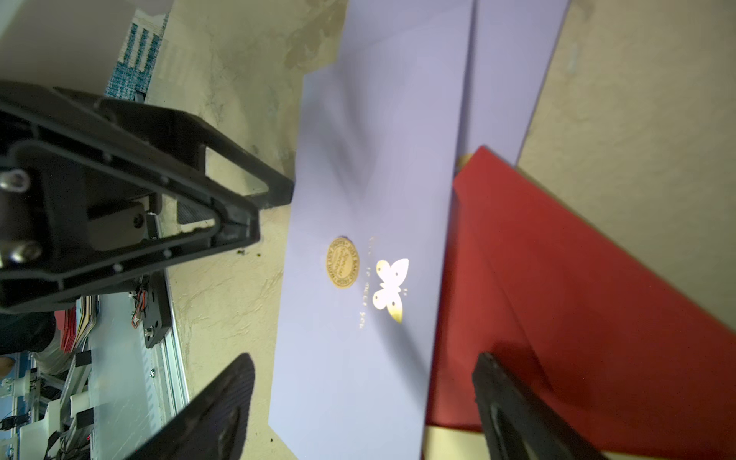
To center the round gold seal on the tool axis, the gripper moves 1.2 cm to the left and 0.8 cm up.
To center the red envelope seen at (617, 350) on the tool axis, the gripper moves 7.4 cm to the right and 2.4 cm up.
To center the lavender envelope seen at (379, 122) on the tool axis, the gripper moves 0.7 cm to the right and 7.4 cm up.
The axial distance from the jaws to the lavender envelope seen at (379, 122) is 7.8 cm.
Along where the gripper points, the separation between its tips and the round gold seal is 5.7 cm.
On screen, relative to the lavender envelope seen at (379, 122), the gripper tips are lower.
